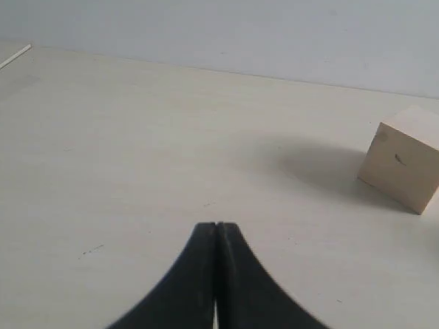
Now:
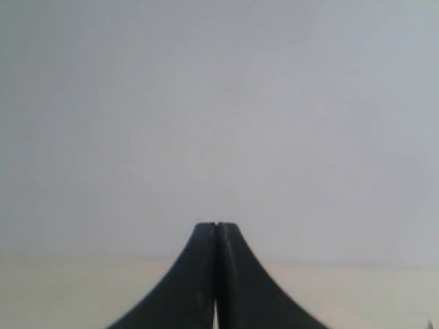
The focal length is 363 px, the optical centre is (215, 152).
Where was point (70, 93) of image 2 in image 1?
out of view
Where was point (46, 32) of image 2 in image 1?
out of view
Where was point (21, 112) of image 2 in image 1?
out of view
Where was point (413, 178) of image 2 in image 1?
out of view
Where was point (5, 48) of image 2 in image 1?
out of view
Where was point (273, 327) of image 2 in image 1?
on the gripper
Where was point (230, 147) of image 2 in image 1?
out of view
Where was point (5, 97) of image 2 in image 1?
out of view
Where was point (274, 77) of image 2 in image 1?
out of view
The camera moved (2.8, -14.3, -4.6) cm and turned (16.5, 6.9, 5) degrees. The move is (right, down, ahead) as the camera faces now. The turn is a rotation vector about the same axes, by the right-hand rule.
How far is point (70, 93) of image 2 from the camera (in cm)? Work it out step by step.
Same point in image 1: out of view, so can't triangulate
Depth ≈ 56.8 cm
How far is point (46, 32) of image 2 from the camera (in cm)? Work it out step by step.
Same point in image 1: out of view, so can't triangulate
Depth ≈ 53.4 cm
